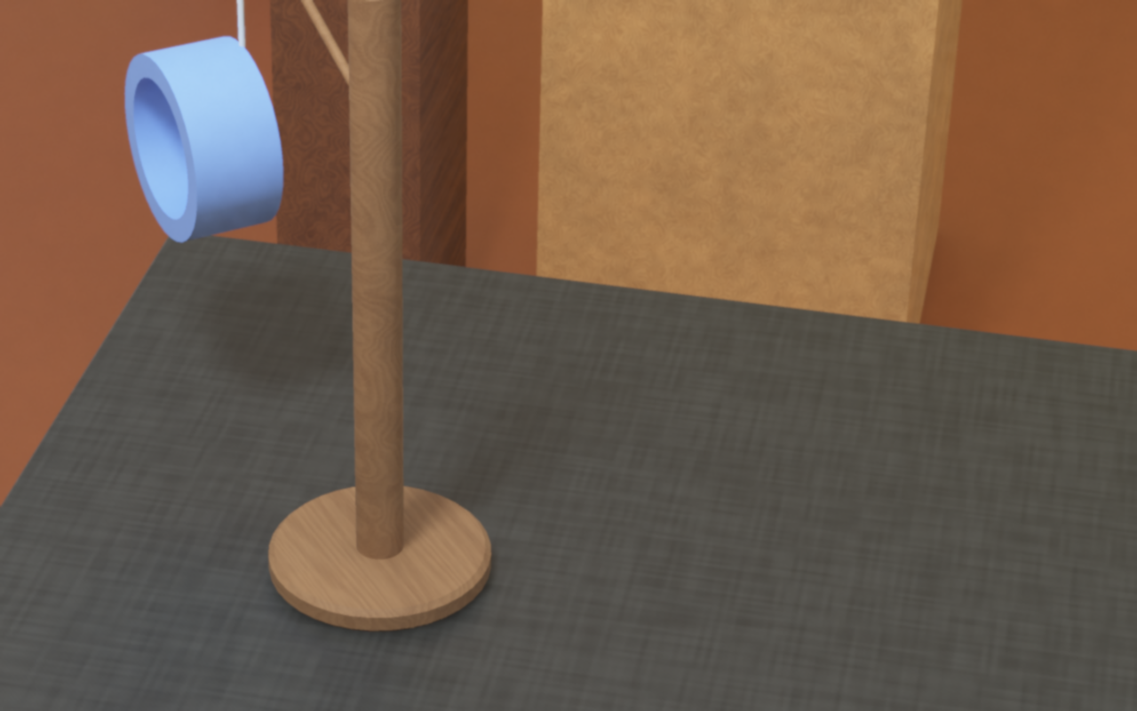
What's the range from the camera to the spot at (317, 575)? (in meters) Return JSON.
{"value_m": 1.55}
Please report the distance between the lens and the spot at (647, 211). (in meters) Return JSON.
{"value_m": 2.75}
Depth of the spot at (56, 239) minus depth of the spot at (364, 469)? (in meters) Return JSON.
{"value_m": 1.64}
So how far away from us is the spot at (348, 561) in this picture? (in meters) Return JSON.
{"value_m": 1.56}
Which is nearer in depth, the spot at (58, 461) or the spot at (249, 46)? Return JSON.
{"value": "spot at (58, 461)"}
